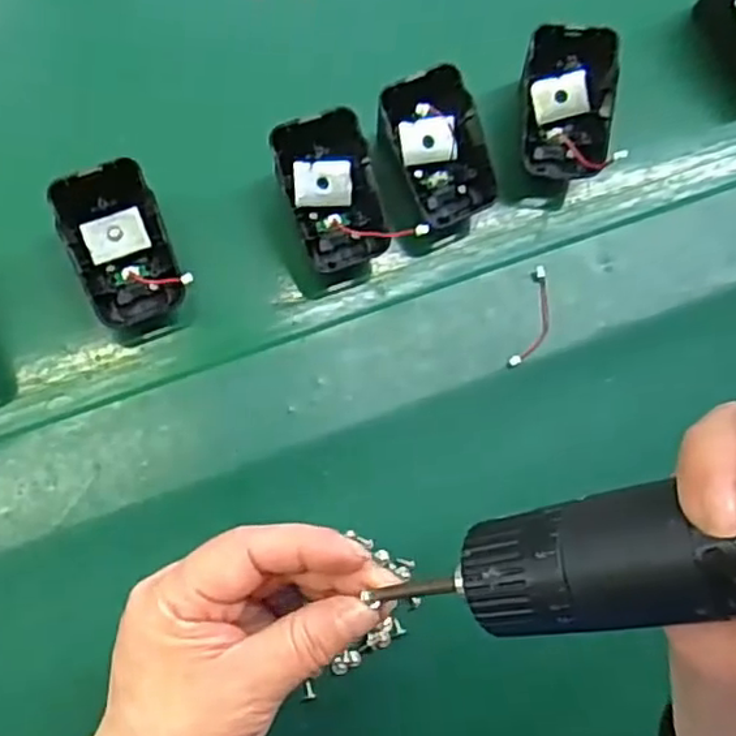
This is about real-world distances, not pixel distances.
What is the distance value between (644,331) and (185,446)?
23.4cm

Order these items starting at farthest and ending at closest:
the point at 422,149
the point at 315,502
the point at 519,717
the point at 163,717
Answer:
the point at 422,149
the point at 315,502
the point at 519,717
the point at 163,717

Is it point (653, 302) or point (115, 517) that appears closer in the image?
point (115, 517)

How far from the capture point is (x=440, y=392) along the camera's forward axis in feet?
1.244

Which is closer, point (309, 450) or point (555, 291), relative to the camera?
point (309, 450)

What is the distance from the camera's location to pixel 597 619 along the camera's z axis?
0.191 m

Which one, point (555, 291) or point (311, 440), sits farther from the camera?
point (555, 291)

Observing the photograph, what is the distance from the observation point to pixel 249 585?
240 mm

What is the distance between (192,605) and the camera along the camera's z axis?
0.775ft

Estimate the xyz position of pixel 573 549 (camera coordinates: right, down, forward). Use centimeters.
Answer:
(5.0, 4.5, 19.1)

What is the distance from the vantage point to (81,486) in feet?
1.130

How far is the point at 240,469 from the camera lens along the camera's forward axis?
358mm

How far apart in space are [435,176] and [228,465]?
17.6cm

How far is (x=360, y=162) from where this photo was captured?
38.3 centimetres

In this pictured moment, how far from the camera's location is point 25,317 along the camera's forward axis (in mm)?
620

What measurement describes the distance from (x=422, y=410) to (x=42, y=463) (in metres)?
0.180

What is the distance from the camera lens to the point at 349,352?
0.382m

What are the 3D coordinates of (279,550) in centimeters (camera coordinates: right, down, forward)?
(-2.8, 5.8, 23.9)

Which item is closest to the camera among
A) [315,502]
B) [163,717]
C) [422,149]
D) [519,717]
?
[163,717]

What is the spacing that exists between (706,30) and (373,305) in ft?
0.766

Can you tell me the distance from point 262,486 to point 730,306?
25.5cm

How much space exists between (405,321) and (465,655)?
0.532ft

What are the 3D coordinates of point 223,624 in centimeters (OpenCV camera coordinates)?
(-4.9, 8.6, 24.8)
